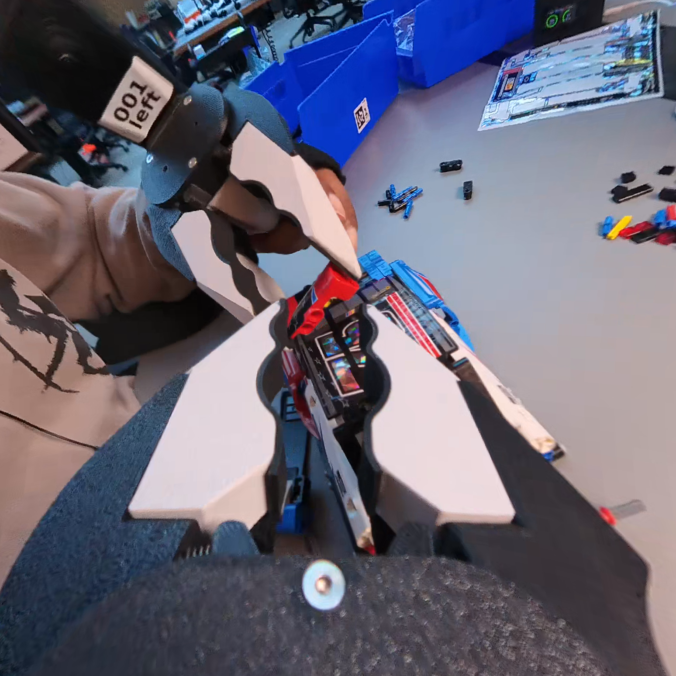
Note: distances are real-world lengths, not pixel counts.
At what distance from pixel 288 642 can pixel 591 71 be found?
56.5cm

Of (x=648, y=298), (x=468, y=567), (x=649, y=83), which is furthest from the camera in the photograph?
(x=649, y=83)

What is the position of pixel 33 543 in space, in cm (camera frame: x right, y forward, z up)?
(-5.0, 5.6, -3.4)

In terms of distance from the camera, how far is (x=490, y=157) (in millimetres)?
377

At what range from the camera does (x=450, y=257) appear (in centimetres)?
30.8

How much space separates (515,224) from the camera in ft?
0.997

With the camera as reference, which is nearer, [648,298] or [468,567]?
[468,567]

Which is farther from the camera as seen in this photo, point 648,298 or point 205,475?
point 648,298

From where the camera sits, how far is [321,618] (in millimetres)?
46

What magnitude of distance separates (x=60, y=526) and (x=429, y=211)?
36.8 centimetres

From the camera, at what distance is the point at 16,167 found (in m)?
0.594

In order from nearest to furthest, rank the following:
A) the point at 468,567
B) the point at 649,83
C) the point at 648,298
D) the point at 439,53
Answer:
the point at 468,567 → the point at 648,298 → the point at 649,83 → the point at 439,53

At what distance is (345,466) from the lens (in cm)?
15.9

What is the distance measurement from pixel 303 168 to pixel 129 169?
484.1cm

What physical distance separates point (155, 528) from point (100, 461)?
2.1cm

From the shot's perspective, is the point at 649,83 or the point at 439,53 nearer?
the point at 649,83

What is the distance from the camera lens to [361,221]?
393 mm

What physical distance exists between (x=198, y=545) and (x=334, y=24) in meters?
5.417

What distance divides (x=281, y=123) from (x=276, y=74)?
1.830 ft

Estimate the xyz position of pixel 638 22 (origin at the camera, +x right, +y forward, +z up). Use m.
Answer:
(0.350, 0.424, 0.368)

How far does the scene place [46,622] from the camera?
0.048 metres

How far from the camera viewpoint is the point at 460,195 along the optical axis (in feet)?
1.168

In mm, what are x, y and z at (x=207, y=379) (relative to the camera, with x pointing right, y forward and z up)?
(-34, 91, -11)
